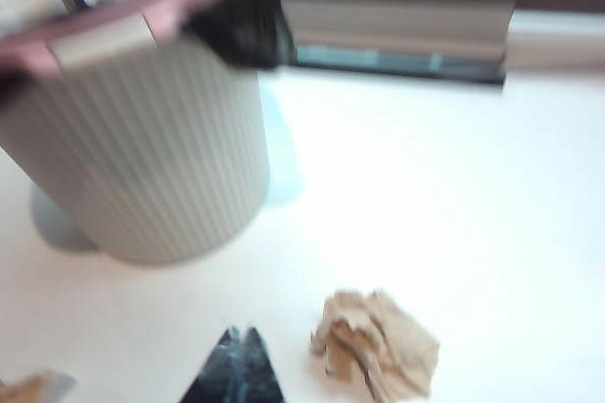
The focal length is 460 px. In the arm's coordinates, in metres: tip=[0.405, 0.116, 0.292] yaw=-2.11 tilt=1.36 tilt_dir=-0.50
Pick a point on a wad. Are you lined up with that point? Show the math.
Wad: pixel (377, 341)
Where the gripper would land if lowered straight down: below the image
Gap right in the image ≈ 0.032 m
Gap up in the image ≈ 0.098 m
Image right, in the arm's axes = (cos(yaw), sin(yaw)) = (cos(-2.11), sin(-2.11)) = (-0.513, -0.858)
Image up, in the arm's axes = (-sin(yaw), cos(yaw)) = (0.858, -0.513)
Move = gap right · image right + gap up · image up = 0.032 · (-0.513, -0.858) + 0.098 · (0.858, -0.513) = (0.068, -0.078) m
New position = tip + move = (0.405, 0.116) + (0.068, -0.078) = (0.473, 0.038) m
Distance to move = √(0.068² + (-0.078)²) = 0.103 m
Lined up (within 0.02 m)? 0.103 ≥ 0.02, so no
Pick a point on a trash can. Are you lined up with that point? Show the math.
Trash can: pixel (124, 146)
Where the gripper would land if lowered straight down: below the image
Gap right in the image ≈ -0.111 m
Gap up in the image ≈ 0.170 m
Image right, in the arm's axes = (cos(yaw), sin(yaw)) = (cos(-2.11), sin(-2.11)) = (-0.513, -0.858)
Image up, in the arm's axes = (-sin(yaw), cos(yaw)) = (0.858, -0.513)
Move = gap right · image right + gap up · image up = -0.111 · (-0.513, -0.858) + 0.170 · (0.858, -0.513) = (0.203, 0.008) m
New position = tip + move = (0.405, 0.116) + (0.203, 0.008) = (0.608, 0.124) m
Distance to move = √(0.203² + 0.008²) = 0.203 m
Lined up (within 0.02 m)? 0.203 ≥ 0.02, so no
